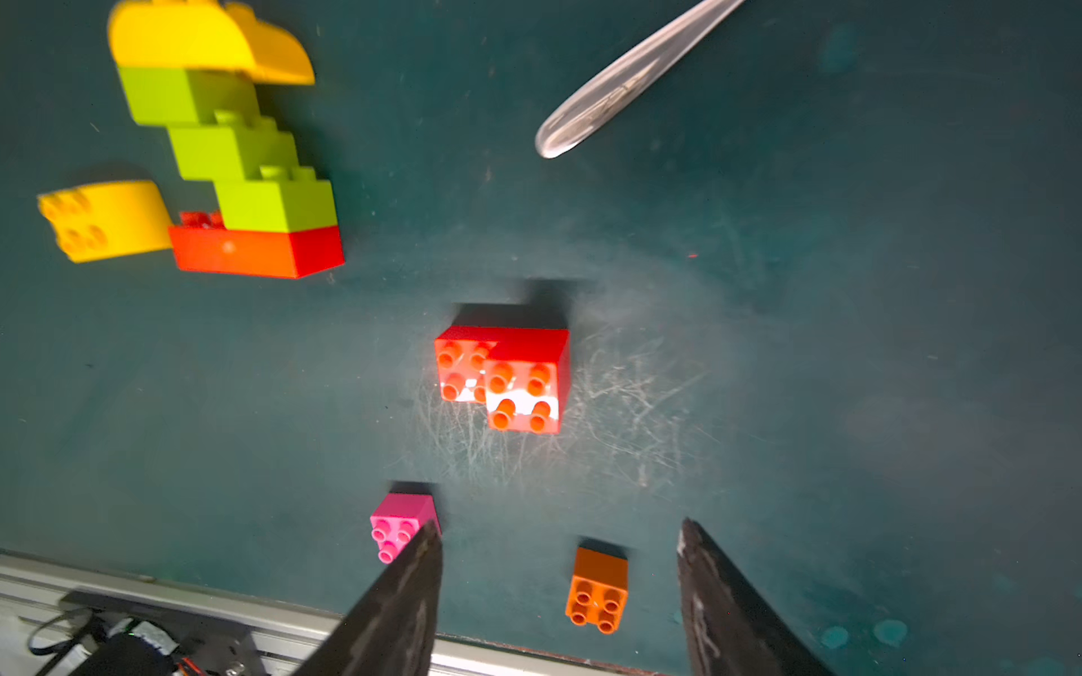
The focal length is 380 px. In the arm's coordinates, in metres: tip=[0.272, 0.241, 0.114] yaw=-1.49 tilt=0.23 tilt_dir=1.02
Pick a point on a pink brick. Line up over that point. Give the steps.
Pink brick: pixel (403, 512)
Where the gripper would land: (590, 369)
Error right in the picture ≈ -0.106 m
Error up in the picture ≈ -0.091 m
Picture right, in the arm's axes = (cos(yaw), sin(yaw)) = (cos(-1.49), sin(-1.49)) = (0.081, -0.997)
Picture up, in the arm's axes = (-sin(yaw), cos(yaw)) = (0.997, 0.081)
Move = error right · picture right + error up · picture up = -0.106 · (0.081, -0.997) + (-0.091) · (0.997, 0.081) = (-0.099, 0.098) m
Goal = tip + move = (0.272, 0.241) + (-0.099, 0.098) = (0.173, 0.339) m
Distance to move = √((-0.099)² + 0.098²) = 0.139 m
Lined up before the move (within 0.02 m)? 0.139 ≥ 0.02, so no
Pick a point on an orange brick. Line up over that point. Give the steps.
Orange brick: pixel (599, 581)
Where the gripper would land: (590, 369)
Error right in the picture ≈ 0.012 m
Error up in the picture ≈ -0.116 m
Picture right, in the arm's axes = (cos(yaw), sin(yaw)) = (cos(-1.49), sin(-1.49)) = (0.081, -0.997)
Picture up, in the arm's axes = (-sin(yaw), cos(yaw)) = (0.997, 0.081)
Move = error right · picture right + error up · picture up = 0.012 · (0.081, -0.997) + (-0.116) · (0.997, 0.081) = (-0.115, -0.021) m
Goal = tip + move = (0.272, 0.241) + (-0.115, -0.021) = (0.157, 0.220) m
Distance to move = √((-0.115)² + (-0.021)²) = 0.117 m
Lined up before the move (within 0.02 m)? 0.117 ≥ 0.02, so no
